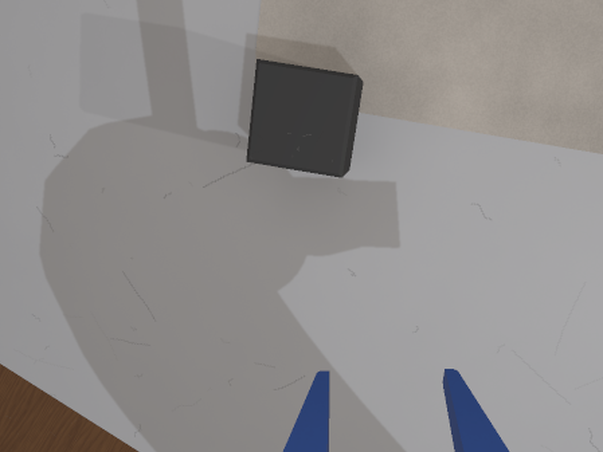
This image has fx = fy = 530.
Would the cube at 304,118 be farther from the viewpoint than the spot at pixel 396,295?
No
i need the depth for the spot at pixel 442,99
Roughly 0.196 meters.
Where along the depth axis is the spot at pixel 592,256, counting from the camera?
Looks like 0.197 meters.
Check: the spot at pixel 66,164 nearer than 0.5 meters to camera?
Yes
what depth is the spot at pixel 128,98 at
Roughly 0.218 meters.
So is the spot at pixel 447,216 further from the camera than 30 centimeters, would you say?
No
